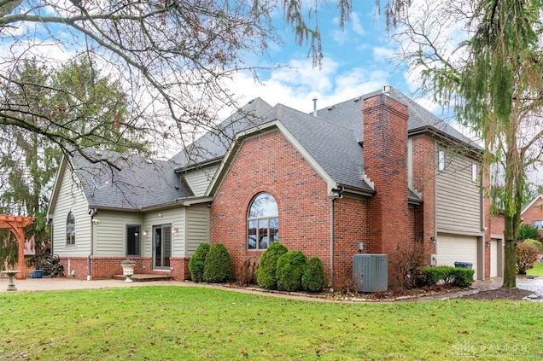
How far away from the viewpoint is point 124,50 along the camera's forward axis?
221 inches

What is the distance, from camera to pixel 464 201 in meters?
18.4

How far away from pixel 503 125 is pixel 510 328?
473 cm

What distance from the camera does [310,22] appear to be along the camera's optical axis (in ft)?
15.7

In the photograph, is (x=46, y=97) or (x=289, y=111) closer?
(x=46, y=97)

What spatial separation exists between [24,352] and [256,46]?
5199 mm

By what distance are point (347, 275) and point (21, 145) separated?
9.18 m

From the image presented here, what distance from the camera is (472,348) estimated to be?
6.00m

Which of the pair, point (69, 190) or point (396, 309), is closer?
point (396, 309)

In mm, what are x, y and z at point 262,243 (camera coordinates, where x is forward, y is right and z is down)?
(14663, -309, 2181)

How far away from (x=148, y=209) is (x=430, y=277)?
11353 millimetres

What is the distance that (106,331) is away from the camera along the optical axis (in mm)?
6870

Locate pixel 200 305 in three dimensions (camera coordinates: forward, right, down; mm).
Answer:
(9446, -1585, 2790)

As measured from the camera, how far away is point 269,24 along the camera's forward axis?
16.9ft

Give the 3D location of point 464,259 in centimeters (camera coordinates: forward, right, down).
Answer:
(1835, 833, 343)

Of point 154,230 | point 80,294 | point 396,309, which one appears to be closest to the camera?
point 396,309

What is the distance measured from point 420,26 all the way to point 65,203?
18500mm

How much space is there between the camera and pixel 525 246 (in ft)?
77.5

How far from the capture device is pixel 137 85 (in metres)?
5.66

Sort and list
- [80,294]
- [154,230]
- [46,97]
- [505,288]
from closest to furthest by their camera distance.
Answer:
[46,97] < [80,294] < [505,288] < [154,230]

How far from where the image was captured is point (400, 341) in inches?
250

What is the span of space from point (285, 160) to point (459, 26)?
913cm

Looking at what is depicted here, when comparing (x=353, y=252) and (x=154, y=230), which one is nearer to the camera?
(x=353, y=252)
